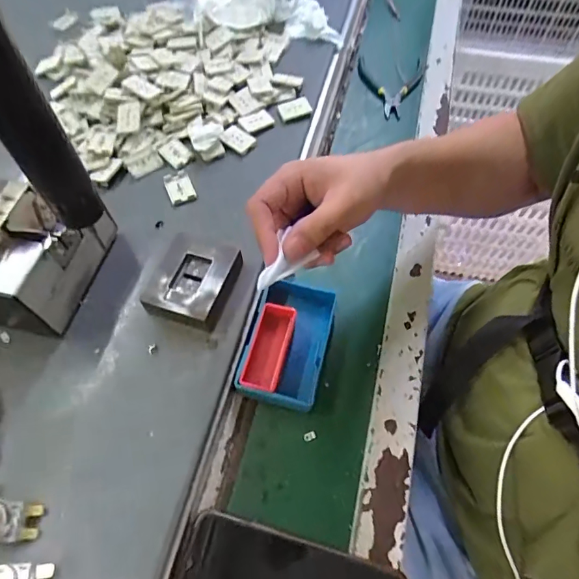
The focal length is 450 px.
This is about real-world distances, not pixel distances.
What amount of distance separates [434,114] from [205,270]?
0.394 m

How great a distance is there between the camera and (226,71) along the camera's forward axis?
0.593 meters

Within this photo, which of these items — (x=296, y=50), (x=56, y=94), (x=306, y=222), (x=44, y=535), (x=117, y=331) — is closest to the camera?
(x=306, y=222)

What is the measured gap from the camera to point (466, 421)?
1.392 feet

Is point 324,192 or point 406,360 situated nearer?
point 324,192

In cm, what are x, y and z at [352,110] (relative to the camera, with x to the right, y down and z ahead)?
(8.5, -24.4, 61.4)

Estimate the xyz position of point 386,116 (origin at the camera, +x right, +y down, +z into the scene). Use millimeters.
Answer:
(131, -233, 609)

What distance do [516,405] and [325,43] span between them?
549 mm

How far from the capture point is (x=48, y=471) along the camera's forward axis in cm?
35.4

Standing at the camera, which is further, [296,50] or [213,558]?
[296,50]

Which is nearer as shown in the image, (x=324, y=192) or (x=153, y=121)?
(x=324, y=192)

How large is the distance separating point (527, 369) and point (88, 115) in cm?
54.5

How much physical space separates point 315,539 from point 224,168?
15.17 inches

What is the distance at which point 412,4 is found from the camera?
0.745 metres

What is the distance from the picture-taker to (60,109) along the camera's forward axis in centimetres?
54.8

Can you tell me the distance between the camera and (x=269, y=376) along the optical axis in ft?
1.364

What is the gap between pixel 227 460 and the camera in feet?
1.259

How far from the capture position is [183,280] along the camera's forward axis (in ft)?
1.365

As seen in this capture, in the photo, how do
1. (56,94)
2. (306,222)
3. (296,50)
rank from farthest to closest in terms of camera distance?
(296,50) → (56,94) → (306,222)

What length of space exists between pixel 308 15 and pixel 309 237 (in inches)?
20.09

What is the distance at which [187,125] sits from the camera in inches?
20.92

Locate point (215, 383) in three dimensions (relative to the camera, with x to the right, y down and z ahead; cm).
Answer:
(-6.3, 8.1, 38.8)

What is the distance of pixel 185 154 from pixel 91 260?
17.3 cm
